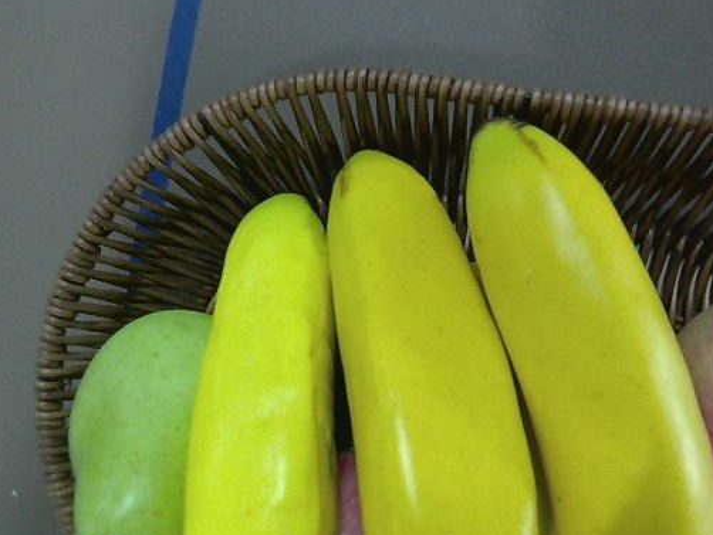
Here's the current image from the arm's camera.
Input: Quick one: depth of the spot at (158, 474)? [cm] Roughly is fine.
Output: about 18cm
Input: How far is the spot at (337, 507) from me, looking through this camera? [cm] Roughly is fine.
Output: about 17cm
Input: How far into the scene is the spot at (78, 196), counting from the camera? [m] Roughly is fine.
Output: about 0.27m
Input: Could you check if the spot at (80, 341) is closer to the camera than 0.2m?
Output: nope
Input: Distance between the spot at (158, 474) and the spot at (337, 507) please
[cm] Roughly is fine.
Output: about 5cm
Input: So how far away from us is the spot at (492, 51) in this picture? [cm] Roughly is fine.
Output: about 24cm
